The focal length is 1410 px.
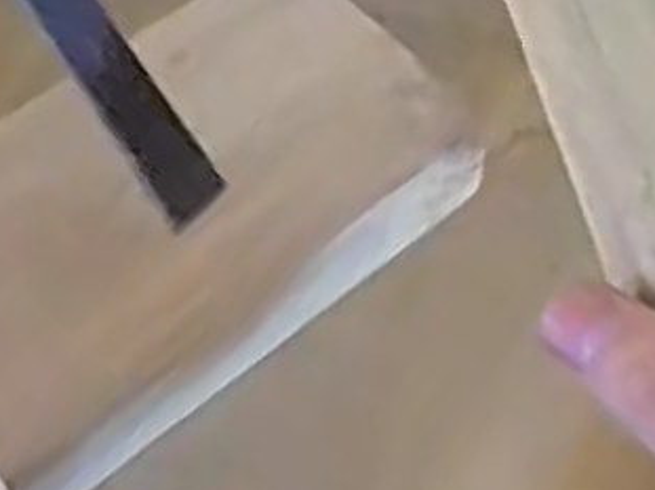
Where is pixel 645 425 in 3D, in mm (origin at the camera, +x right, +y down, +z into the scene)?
(50, 29, 224)

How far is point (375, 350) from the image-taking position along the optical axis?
398 mm

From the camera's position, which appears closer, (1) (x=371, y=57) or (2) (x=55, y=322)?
(2) (x=55, y=322)

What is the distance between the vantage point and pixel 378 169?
15.29 inches

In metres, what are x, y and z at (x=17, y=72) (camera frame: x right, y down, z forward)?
(-0.102, -0.057, 0.458)

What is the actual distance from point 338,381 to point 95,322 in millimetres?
73

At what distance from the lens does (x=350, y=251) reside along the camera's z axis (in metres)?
0.392

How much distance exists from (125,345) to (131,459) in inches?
1.54

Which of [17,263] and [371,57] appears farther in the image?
[371,57]

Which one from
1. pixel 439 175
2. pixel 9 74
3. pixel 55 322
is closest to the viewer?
pixel 55 322

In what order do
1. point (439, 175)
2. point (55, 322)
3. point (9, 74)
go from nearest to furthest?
point (55, 322) < point (439, 175) < point (9, 74)

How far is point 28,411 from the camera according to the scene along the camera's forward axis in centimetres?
34.5

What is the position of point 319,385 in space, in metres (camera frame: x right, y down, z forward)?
(-0.002, 0.039, 0.393)

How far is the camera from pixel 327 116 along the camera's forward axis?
0.398 metres

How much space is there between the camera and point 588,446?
0.374m

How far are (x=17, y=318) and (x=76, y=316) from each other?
1.5cm

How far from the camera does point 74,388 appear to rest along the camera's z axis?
0.350 meters

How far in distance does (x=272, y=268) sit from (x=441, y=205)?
6.4 centimetres

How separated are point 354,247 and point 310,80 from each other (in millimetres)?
51

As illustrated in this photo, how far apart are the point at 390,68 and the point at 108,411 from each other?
0.430 ft

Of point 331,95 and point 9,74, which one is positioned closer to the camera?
point 331,95

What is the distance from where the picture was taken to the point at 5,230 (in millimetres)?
373

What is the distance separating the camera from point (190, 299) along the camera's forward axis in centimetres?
36.6
